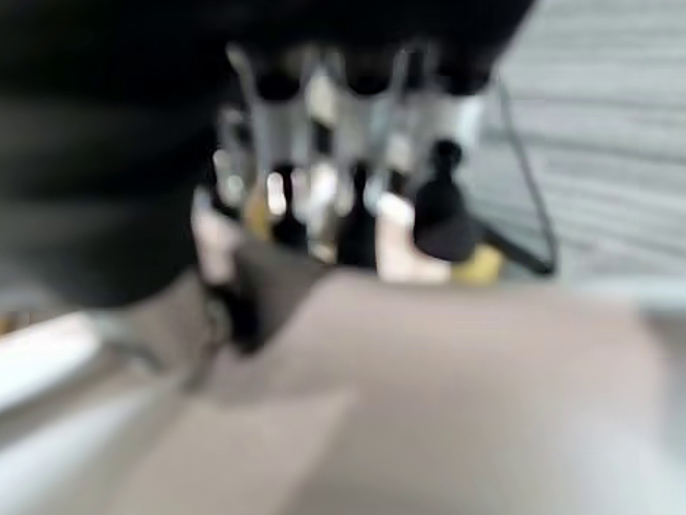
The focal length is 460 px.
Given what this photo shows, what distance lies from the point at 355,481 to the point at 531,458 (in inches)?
1.18

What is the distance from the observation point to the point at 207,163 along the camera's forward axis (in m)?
0.077

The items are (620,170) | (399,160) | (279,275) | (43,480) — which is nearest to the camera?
(43,480)

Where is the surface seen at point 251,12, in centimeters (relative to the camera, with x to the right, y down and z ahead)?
(-1.1, -3.0, 5.8)

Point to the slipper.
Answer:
[446,433]

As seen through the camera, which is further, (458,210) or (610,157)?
(610,157)

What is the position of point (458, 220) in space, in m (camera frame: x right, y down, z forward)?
(0.032, -0.010, 0.129)

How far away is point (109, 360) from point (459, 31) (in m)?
0.098

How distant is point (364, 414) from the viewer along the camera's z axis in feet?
0.288

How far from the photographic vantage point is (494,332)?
0.311ft

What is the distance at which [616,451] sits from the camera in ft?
0.253

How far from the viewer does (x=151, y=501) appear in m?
0.082

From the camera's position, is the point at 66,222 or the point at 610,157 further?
the point at 610,157

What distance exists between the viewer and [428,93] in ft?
0.386

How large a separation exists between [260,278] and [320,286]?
1.6 centimetres

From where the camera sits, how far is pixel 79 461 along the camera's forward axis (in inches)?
3.48

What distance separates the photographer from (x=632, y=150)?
73.9 centimetres

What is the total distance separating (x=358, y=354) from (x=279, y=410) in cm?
2.0
